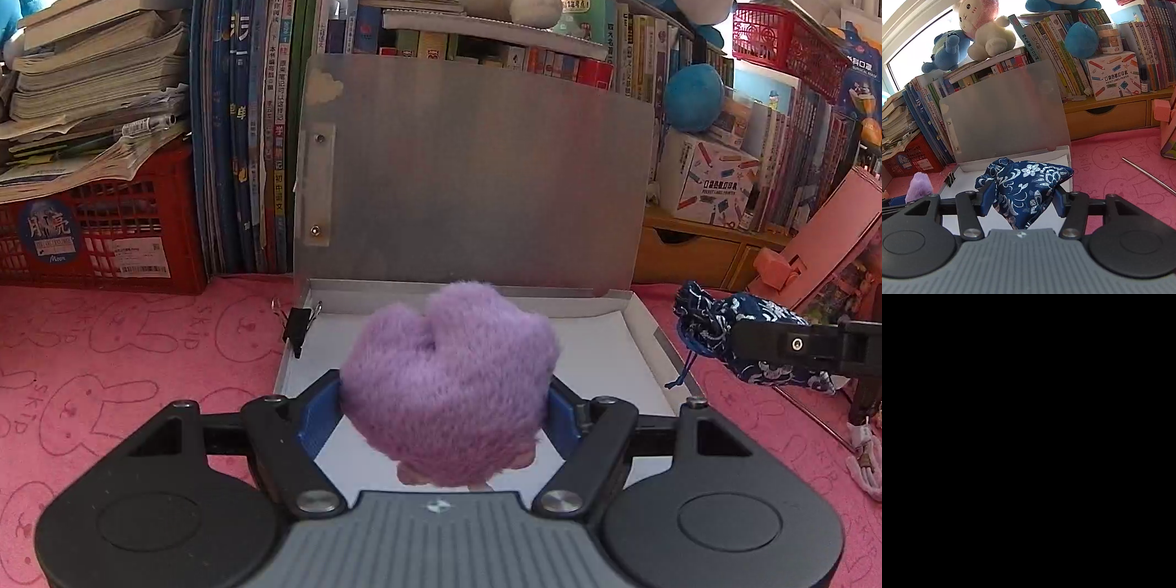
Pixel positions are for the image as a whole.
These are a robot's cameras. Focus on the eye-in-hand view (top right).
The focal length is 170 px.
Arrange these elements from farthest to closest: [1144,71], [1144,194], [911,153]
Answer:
[911,153] → [1144,71] → [1144,194]

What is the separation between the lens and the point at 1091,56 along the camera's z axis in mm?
314

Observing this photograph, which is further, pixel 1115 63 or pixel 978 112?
pixel 978 112

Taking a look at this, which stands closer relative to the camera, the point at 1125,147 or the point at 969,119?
the point at 1125,147

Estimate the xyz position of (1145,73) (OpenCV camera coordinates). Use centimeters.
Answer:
(26.7, -16.4, 28.7)

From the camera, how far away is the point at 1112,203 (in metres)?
0.079

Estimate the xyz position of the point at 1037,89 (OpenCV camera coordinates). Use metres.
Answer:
(0.018, -0.119, 0.336)

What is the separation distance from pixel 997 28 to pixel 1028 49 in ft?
0.365

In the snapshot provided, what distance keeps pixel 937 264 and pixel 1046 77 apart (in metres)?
0.343

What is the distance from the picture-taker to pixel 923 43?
494mm

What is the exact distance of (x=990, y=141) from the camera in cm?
40.8

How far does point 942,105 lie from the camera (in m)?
0.408

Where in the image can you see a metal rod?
(1164, 186)

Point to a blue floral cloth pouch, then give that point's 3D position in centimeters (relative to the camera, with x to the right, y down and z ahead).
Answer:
(1024, 181), at (-0.3, 2.5, 12.1)

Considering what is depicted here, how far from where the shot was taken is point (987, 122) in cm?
39.3

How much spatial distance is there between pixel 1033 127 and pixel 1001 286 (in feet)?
1.135

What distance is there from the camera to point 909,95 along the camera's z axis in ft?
1.241

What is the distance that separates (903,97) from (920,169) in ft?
0.899

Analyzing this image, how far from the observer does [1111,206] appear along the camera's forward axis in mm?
76
